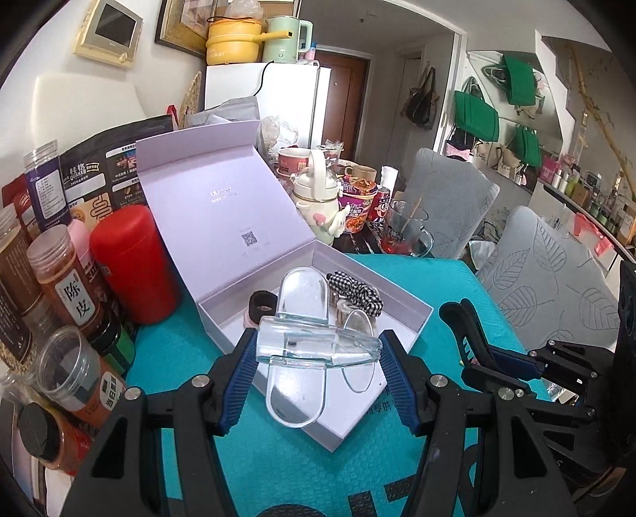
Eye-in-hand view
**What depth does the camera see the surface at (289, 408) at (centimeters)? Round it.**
9cm.

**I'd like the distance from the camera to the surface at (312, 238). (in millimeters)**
398mm.

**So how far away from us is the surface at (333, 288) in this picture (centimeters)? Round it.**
34cm.

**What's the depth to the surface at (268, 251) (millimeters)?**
342mm.

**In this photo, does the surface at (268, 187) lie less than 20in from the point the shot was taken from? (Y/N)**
Y.

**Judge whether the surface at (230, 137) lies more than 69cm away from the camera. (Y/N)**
N.

